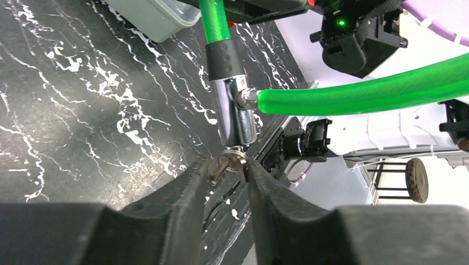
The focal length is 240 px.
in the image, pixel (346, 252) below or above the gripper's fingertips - Below
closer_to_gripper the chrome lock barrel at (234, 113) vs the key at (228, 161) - The key
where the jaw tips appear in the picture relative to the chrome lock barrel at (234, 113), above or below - Below
